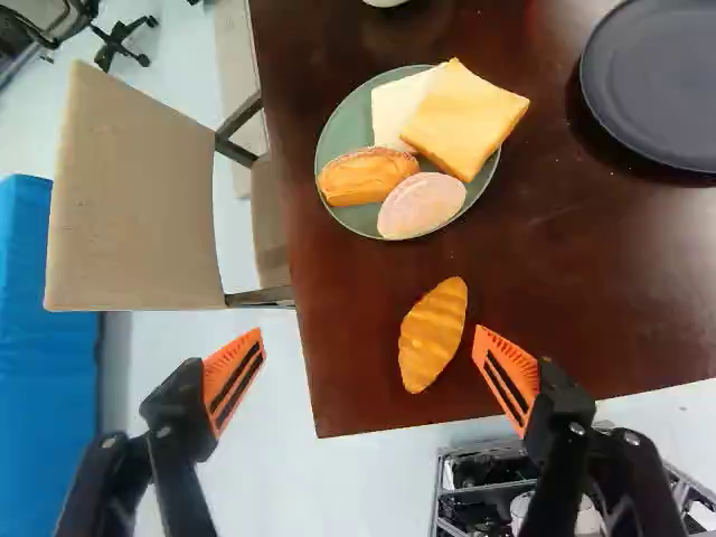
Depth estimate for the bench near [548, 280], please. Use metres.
0.303 metres.
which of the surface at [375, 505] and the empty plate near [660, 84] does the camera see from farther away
The surface at [375, 505].
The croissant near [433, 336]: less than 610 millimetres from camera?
Yes.
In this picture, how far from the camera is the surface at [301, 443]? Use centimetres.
112.8 centimetres.
